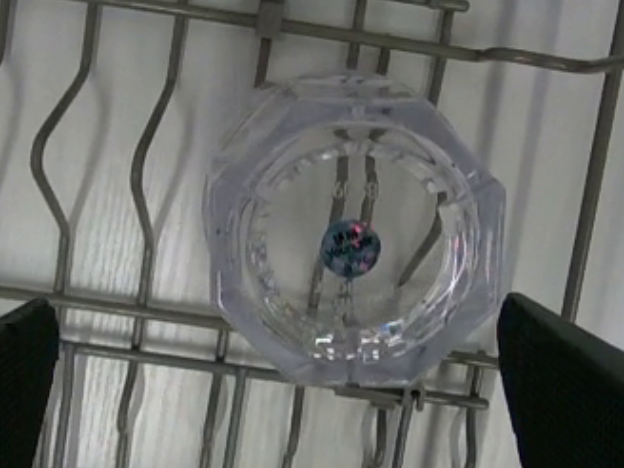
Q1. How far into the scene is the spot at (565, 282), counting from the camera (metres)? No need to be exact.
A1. 0.26m.

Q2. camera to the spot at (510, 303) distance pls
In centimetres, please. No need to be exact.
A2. Close to 14cm.

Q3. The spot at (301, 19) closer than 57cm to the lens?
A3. yep

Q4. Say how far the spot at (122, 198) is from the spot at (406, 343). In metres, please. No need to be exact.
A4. That's roughly 0.12m.

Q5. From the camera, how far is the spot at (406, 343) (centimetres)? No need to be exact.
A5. 17cm.

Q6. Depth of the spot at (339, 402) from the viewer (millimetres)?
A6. Maybe 260mm.

